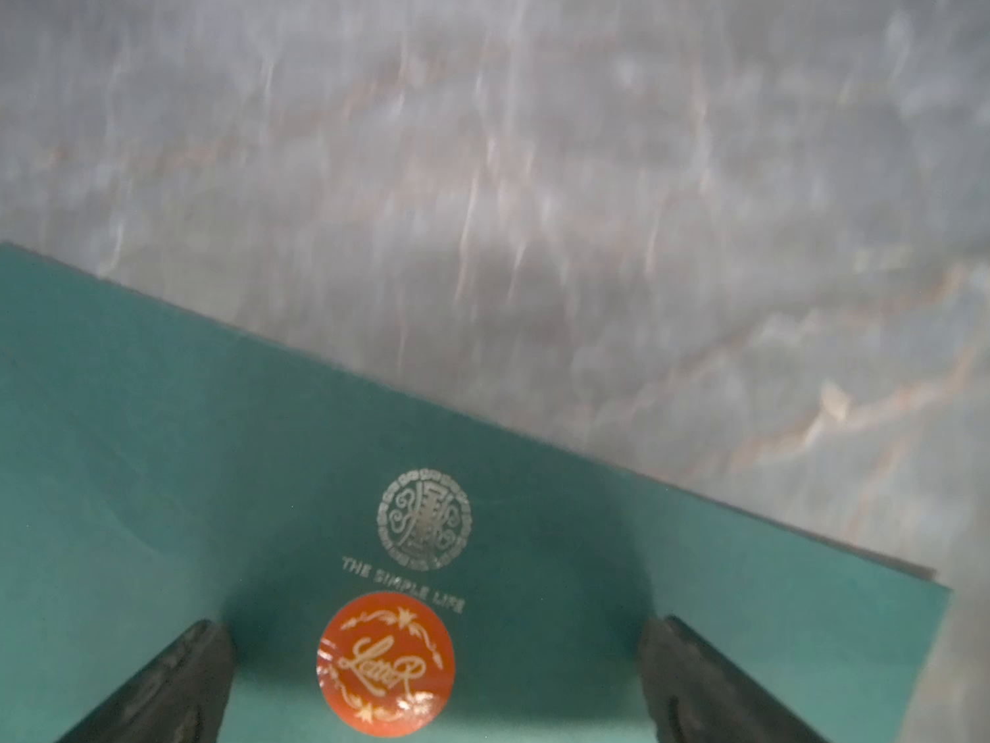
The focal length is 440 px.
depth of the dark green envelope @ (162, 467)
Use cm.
Estimated at 9.6 cm.

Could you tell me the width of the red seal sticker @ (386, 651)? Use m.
Around 0.029 m, I'd say.

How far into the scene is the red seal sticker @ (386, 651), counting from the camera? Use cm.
The camera is 9.1 cm from the red seal sticker @ (386, 651).

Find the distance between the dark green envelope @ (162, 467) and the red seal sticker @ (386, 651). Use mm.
60 mm

